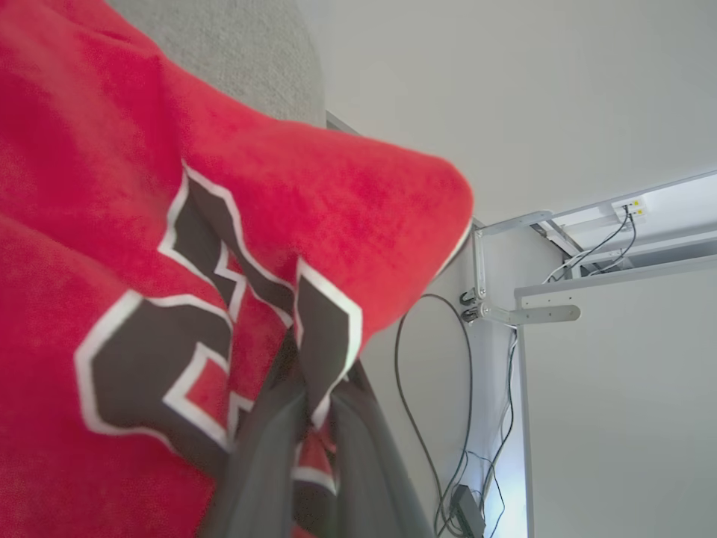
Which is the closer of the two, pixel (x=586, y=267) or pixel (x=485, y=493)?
Pixel (x=485, y=493).
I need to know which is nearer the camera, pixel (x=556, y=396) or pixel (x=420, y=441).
Pixel (x=420, y=441).
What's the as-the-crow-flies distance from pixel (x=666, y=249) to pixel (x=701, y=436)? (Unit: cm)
77.4cm.
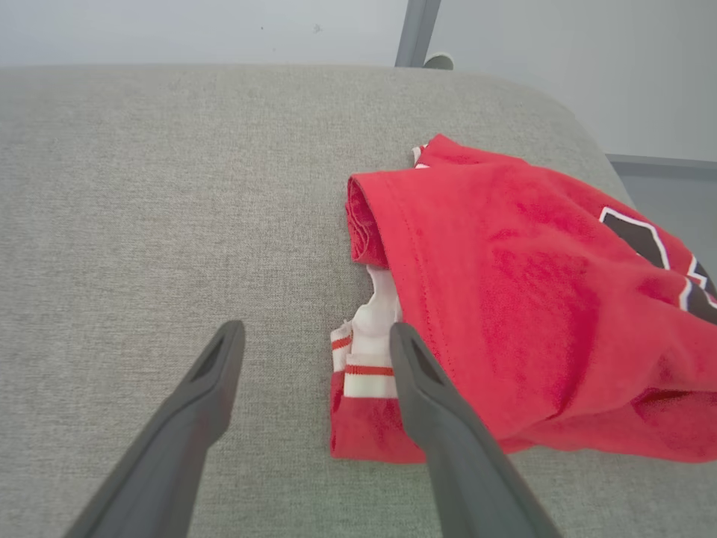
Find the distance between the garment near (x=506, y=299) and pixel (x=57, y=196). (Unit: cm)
24.8cm.
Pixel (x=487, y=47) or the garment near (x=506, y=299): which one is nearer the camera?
The garment near (x=506, y=299).
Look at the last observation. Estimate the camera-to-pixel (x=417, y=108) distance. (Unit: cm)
30.3cm.
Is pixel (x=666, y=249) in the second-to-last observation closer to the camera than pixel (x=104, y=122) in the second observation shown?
No.
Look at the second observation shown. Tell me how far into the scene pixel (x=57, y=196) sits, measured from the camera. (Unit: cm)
19.3cm.
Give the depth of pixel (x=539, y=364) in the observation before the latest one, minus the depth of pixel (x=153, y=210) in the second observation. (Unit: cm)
68.1cm.
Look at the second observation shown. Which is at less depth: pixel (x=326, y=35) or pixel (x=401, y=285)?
Pixel (x=401, y=285).
